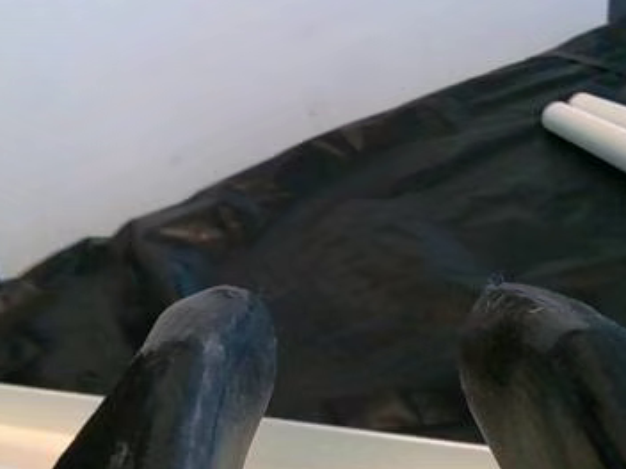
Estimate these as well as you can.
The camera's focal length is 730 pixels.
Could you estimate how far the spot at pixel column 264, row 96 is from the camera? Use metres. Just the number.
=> 0.647
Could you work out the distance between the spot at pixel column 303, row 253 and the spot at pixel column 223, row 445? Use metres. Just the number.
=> 0.413
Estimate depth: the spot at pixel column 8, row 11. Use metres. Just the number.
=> 0.530
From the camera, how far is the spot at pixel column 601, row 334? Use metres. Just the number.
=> 0.074
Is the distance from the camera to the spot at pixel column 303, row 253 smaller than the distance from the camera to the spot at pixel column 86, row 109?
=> Yes.
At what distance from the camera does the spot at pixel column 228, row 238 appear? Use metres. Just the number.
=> 0.523
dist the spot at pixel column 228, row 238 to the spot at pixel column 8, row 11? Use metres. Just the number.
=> 0.232
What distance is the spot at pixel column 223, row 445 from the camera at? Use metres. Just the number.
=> 0.069
